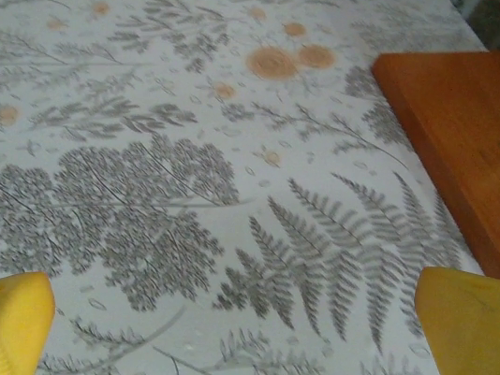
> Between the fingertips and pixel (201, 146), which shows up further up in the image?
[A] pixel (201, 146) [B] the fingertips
[A] pixel (201, 146)
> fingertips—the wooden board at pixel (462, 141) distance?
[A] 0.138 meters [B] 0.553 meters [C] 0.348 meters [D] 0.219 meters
[D] 0.219 meters
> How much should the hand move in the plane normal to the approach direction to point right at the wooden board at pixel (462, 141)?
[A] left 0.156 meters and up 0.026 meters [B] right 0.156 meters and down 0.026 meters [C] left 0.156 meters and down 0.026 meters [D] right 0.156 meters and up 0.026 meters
[B] right 0.156 meters and down 0.026 meters
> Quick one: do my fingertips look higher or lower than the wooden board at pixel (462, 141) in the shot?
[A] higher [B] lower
[B] lower
